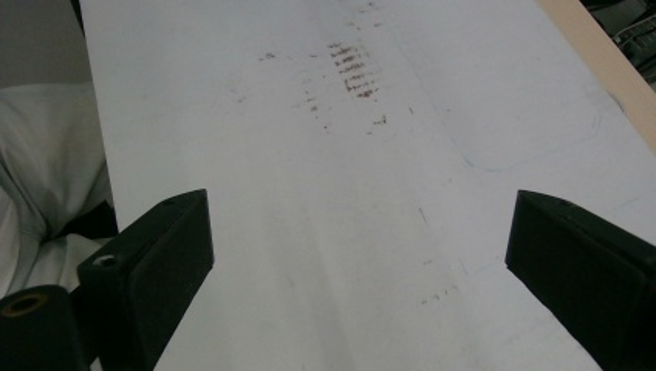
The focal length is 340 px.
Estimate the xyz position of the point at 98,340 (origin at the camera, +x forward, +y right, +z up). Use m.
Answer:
(0.062, -0.043, -0.029)

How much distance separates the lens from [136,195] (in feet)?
0.894

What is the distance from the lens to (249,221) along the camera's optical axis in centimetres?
27.4

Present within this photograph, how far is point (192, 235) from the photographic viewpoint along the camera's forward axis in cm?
8.4

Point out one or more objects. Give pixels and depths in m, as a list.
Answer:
- stained sheet (348, 194): 0.292 m

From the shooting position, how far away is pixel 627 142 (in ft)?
1.131

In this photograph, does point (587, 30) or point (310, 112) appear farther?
point (587, 30)

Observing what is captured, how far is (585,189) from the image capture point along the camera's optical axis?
0.319 metres

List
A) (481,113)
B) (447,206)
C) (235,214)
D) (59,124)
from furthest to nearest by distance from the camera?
(59,124) > (481,113) > (447,206) > (235,214)

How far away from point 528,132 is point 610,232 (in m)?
0.309

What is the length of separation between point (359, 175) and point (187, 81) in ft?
0.606

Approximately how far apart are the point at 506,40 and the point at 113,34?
418mm

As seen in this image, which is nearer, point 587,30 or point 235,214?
point 235,214

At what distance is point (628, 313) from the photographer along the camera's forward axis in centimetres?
6.1

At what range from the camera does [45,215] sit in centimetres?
41.9

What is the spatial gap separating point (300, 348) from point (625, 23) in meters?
1.978

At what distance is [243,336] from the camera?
0.242m

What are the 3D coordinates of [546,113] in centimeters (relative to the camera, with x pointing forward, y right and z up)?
(34.9, 22.9, 7.5)
